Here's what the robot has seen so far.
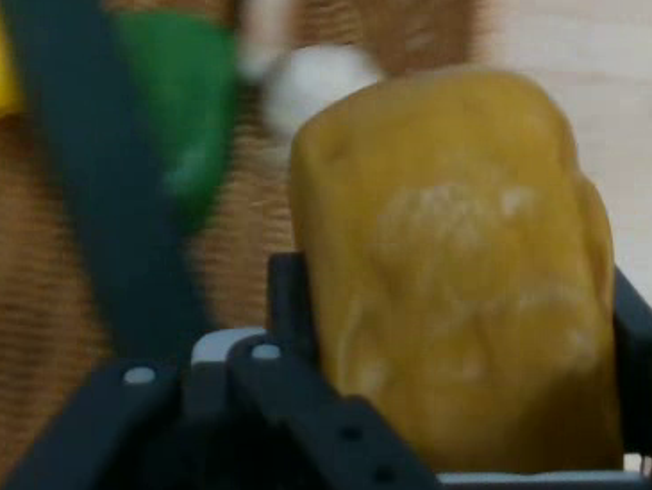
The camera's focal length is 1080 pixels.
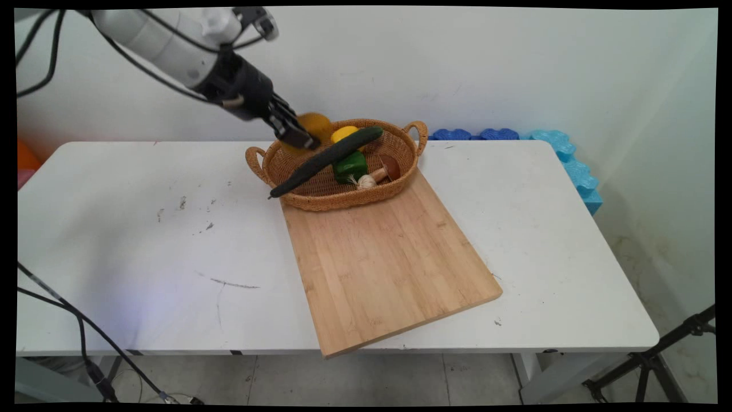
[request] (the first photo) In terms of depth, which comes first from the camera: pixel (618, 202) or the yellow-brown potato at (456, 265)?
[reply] the yellow-brown potato at (456, 265)
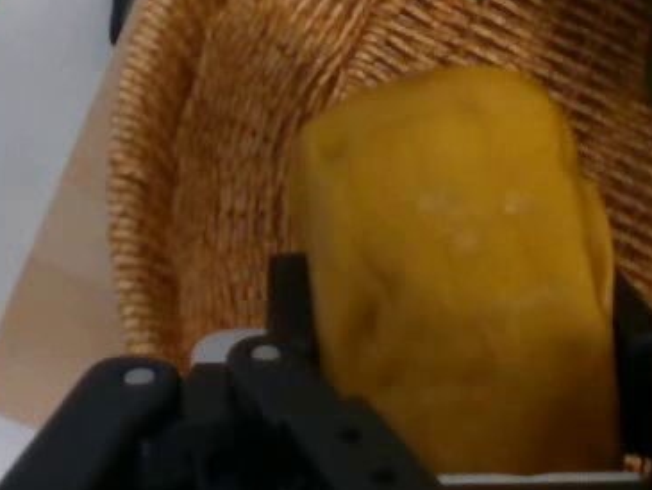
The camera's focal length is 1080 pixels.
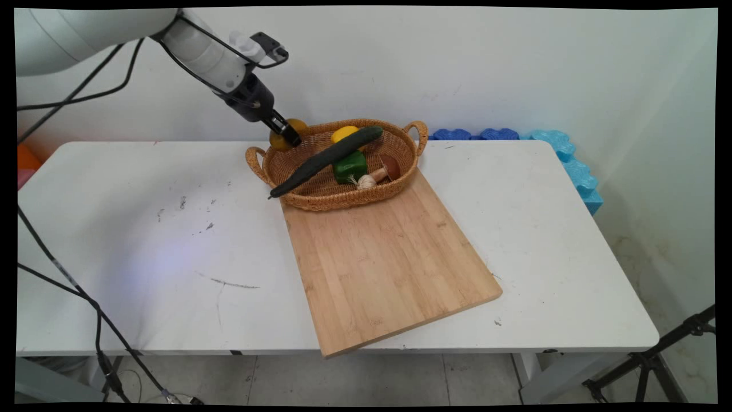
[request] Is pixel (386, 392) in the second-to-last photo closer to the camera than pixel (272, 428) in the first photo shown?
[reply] no
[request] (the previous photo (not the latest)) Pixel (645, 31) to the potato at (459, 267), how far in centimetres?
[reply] approx. 17.5 centimeters
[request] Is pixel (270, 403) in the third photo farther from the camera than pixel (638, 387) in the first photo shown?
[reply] no
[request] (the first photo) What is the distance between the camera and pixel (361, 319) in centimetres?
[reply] approx. 15.5 centimeters
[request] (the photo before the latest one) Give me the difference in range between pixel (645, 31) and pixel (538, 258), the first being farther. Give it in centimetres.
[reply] approx. 14.6 centimeters
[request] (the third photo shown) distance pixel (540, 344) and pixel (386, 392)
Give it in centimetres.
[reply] approx. 2.3 centimeters
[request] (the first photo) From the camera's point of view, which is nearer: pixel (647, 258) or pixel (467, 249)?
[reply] pixel (467, 249)
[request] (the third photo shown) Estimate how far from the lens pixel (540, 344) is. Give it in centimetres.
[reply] approx. 15.6 centimeters
